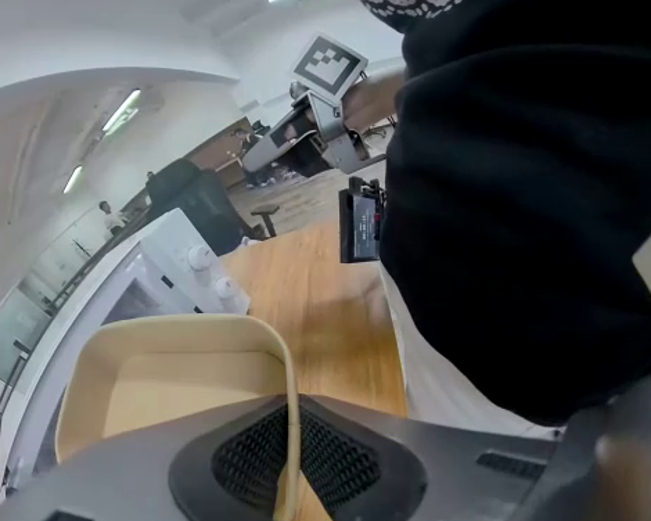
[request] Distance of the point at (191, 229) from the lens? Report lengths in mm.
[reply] Looks like 300 mm.
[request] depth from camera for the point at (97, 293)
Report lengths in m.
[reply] Roughly 0.156 m.
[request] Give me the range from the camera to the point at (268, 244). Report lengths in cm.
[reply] I'd estimate 62.1 cm.
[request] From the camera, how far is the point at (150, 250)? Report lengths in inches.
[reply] Close to 9.2 in.
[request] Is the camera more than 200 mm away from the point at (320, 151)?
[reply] yes
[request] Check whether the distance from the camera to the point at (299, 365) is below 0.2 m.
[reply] no
